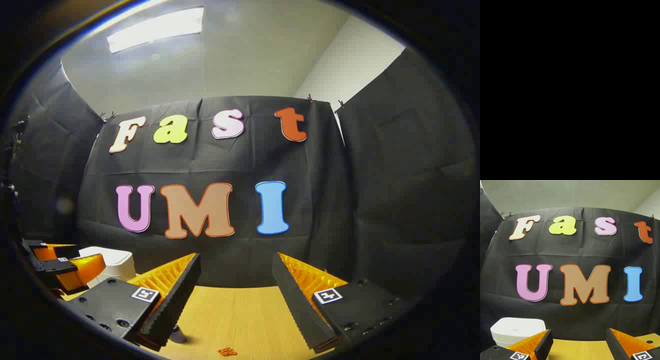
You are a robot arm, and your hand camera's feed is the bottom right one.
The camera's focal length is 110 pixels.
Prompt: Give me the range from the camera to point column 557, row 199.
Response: 1.683 m

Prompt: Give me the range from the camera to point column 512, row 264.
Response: 0.776 m

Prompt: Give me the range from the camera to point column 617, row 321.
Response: 0.618 m

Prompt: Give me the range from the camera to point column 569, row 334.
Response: 0.639 m

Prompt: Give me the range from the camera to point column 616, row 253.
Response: 0.697 m

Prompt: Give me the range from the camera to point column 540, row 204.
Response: 1.797 m

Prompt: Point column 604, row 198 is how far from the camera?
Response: 1.501 m

